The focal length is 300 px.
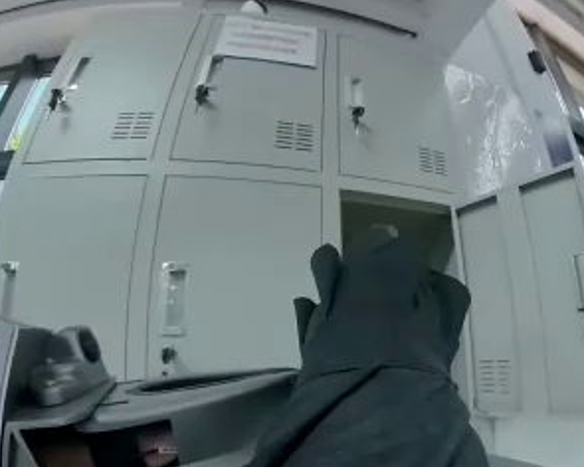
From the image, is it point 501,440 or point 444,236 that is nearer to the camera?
point 501,440

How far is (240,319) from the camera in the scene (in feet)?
1.41

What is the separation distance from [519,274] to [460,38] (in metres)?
1.53

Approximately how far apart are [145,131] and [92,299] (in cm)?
28.7

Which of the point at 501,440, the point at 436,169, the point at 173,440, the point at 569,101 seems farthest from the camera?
the point at 569,101

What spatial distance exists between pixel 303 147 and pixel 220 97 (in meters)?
0.18

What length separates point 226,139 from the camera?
1.748ft

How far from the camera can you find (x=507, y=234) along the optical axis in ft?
1.42

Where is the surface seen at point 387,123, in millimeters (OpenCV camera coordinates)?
(189, -237, 601)

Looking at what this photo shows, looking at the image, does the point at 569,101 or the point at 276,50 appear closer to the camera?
the point at 276,50

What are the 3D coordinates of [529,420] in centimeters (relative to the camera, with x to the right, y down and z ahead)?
(36.3, 28.9, 31.0)

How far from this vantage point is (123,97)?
21.25 inches

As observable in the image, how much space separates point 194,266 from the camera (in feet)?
1.48

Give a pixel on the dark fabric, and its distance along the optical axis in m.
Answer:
[369, 460], 0.056 m

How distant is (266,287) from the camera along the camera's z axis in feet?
1.48

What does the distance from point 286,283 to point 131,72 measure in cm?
51.4

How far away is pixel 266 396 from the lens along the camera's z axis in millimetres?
129

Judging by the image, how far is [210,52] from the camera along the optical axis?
1.979 feet
